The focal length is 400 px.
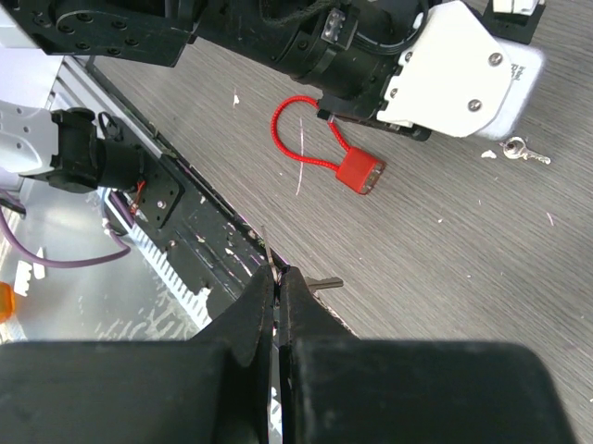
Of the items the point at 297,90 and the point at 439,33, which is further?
the point at 297,90

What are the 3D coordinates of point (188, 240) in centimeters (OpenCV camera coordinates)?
(-13.3, 2.4, 49.0)

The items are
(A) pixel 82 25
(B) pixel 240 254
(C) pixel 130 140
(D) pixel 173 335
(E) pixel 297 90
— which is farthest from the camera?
(C) pixel 130 140

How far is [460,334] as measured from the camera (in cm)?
31.9

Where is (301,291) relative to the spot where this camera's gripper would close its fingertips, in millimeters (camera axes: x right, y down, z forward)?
(9, 0, -36)

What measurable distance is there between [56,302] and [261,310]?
0.69 meters

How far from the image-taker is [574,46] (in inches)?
11.37

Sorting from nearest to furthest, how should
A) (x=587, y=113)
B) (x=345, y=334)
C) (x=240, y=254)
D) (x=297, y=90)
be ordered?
(x=345, y=334) → (x=587, y=113) → (x=297, y=90) → (x=240, y=254)

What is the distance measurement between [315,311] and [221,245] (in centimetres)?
37.5

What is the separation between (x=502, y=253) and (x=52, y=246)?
0.68 m

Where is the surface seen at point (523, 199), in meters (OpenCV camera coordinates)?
(0.168, -0.017, 0.300)

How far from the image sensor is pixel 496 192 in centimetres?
31.1

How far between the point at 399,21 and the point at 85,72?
59.9cm

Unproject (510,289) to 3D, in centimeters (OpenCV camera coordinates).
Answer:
(15.9, 5.0, 30.2)

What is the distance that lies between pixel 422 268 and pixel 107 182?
390 mm

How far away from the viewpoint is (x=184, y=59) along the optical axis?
516 millimetres

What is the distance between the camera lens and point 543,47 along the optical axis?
299mm

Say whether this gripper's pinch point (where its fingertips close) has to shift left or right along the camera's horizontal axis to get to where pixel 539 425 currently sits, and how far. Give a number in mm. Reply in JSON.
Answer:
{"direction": "right", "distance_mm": 26}

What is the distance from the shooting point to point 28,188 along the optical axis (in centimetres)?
73.7

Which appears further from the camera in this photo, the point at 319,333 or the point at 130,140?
the point at 130,140

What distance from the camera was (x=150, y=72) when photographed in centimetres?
55.4

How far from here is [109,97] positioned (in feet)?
1.98

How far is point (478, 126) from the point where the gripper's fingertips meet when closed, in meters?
0.11

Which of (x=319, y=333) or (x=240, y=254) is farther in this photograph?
(x=240, y=254)

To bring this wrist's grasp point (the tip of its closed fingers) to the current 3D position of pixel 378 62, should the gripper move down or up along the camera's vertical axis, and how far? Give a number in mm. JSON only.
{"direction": "up", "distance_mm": 111}

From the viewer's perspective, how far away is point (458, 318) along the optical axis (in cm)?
32.1

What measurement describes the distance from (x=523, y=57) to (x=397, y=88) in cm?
6.7
